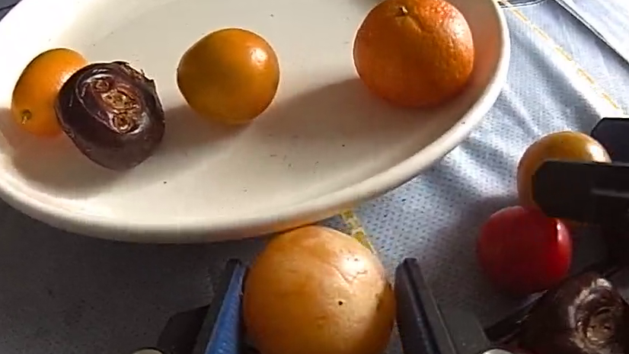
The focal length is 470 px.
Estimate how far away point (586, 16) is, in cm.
26.2
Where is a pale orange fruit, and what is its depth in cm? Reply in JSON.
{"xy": [319, 301], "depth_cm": 10.3}
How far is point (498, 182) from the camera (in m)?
0.174
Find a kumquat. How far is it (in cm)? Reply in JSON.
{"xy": [43, 87], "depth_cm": 16.2}
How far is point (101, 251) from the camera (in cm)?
15.6
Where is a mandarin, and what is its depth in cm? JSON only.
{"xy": [413, 48], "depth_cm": 16.4}
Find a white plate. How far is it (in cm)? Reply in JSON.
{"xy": [145, 206], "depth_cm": 15.2}
